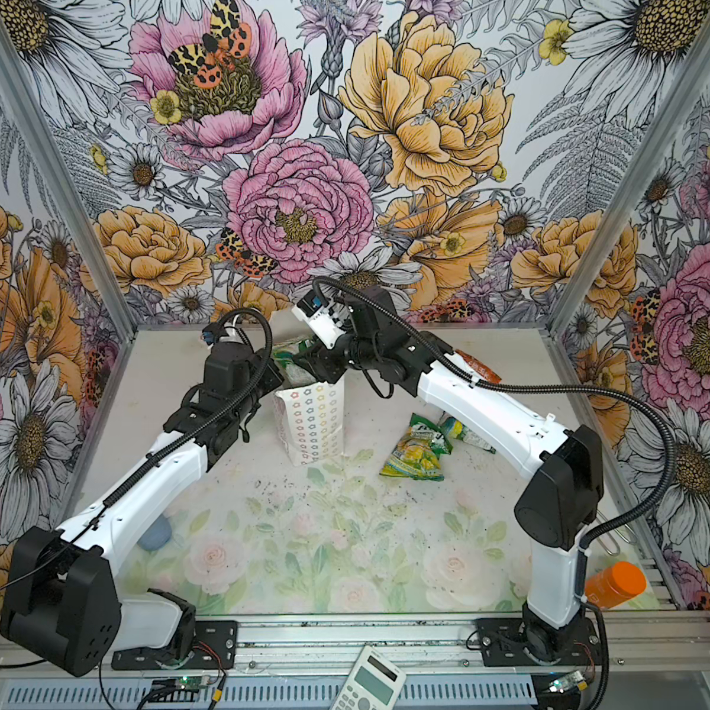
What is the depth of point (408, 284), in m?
1.172
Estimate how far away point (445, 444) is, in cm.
95.3
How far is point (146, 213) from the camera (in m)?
1.013
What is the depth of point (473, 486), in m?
0.945
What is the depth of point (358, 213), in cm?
102.1
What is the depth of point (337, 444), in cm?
93.7
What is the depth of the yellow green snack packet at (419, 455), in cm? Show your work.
Physical size ≈ 10.7 cm
Opposite edges: (397, 442), (441, 468)
Size in pixels = √((441 − 397)² + (468 − 442)²) = 51 px
Focal length ≈ 450 px
Depth = focal length × physical size ÷ size in pixels = 450 × 10.7 ÷ 51 = 94.4 cm
